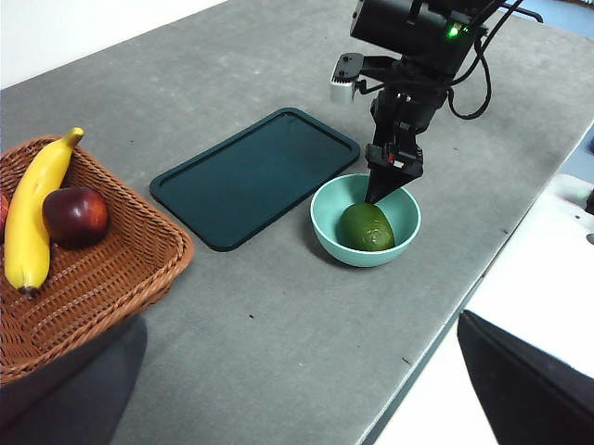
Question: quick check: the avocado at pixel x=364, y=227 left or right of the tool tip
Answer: right

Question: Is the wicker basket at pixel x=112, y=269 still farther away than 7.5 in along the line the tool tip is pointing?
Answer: yes

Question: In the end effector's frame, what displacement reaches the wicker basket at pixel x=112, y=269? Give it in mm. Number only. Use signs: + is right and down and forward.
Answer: (-210, 139, 310)

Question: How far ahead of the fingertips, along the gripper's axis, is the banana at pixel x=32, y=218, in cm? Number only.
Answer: 32.1

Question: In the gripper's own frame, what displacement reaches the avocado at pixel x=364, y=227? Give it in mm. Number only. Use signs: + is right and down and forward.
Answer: (64, 94, 321)

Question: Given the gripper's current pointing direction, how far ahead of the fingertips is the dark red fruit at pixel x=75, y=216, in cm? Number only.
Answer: 31.1

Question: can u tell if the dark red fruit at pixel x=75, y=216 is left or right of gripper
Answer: left

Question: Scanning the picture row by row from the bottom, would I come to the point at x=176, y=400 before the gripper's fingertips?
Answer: yes

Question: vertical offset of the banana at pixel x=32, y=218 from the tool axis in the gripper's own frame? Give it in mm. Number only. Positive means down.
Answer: 83

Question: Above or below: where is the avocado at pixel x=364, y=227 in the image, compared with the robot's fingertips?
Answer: above

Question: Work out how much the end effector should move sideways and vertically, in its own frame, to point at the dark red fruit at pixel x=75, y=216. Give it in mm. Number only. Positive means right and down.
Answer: (-239, 78)

